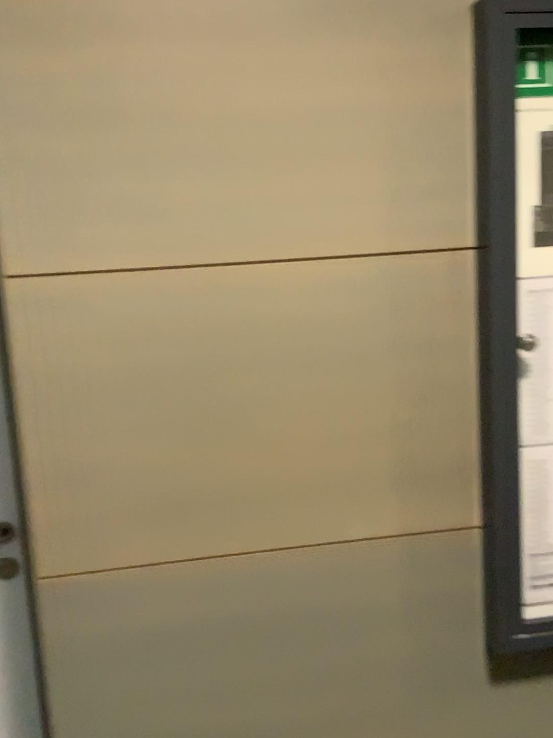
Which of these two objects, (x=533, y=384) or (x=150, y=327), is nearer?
(x=150, y=327)

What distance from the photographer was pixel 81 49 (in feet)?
4.22

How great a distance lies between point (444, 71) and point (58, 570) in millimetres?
1050

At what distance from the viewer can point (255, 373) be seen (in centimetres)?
141

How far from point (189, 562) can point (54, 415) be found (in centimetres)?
34

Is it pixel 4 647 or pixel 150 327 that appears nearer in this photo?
pixel 150 327

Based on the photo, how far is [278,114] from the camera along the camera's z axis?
4.43 feet

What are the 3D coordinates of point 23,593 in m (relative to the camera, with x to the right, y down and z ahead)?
(-0.58, 0.52, 1.90)

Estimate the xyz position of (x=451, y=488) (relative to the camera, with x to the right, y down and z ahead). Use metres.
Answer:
(0.32, 0.22, 1.49)

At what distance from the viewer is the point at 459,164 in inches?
55.4

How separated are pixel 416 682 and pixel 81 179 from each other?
3.52ft

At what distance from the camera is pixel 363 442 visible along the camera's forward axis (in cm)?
145

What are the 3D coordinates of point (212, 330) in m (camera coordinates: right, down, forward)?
(-0.11, -0.06, 1.39)

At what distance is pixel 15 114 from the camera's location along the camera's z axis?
50.4 inches

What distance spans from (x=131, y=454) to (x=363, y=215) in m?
0.56

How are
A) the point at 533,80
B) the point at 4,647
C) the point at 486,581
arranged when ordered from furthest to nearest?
the point at 4,647 > the point at 486,581 > the point at 533,80

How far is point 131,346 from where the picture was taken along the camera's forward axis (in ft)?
4.49

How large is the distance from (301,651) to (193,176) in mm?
853

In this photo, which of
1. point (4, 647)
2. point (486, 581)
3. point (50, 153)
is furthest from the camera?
point (4, 647)

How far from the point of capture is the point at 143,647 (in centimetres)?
144

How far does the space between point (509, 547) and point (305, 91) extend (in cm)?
86

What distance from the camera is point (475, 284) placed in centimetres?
142

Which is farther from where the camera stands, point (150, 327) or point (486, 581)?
point (486, 581)
